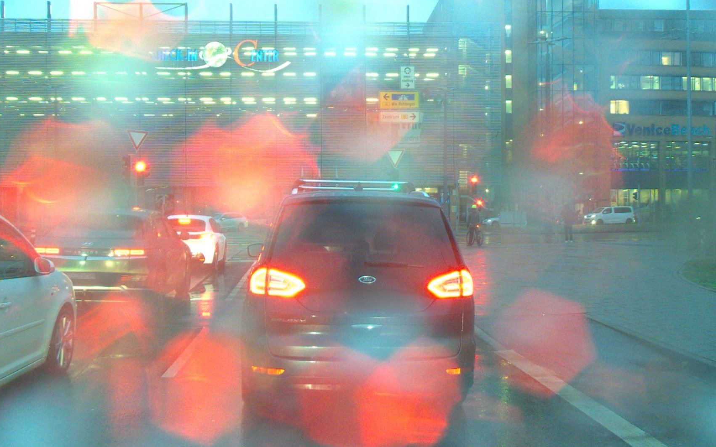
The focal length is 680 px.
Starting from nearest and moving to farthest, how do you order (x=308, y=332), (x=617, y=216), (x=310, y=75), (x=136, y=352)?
(x=308, y=332) → (x=136, y=352) → (x=310, y=75) → (x=617, y=216)

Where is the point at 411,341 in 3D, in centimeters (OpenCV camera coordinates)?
(37, 77, 467)

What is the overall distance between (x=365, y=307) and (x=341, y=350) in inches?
12.7

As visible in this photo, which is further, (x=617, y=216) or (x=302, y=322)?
(x=617, y=216)

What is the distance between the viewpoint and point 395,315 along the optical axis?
4718mm

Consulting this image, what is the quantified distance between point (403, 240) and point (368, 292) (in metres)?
0.42

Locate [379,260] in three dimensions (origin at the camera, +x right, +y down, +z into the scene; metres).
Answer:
(0.15, 0.25, 4.77)

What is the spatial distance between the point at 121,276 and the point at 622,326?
7013 mm

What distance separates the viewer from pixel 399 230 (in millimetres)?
4789

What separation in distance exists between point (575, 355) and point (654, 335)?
1.41 meters

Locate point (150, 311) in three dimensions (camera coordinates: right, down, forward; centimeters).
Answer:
(-302, 122, 984)

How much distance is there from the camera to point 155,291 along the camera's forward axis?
9880mm

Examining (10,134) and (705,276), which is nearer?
(705,276)

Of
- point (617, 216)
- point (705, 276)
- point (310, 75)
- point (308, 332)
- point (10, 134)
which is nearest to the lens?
point (308, 332)

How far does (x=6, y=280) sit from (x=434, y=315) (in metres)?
3.23

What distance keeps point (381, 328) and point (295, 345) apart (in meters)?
0.61

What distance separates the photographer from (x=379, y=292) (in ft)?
15.6

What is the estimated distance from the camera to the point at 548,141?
45019 millimetres

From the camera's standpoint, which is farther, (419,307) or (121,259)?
(121,259)

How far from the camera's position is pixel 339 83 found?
27.0 m

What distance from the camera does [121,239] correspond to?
31.8 feet

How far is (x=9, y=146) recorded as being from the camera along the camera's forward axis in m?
79.2

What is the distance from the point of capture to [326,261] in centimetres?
476
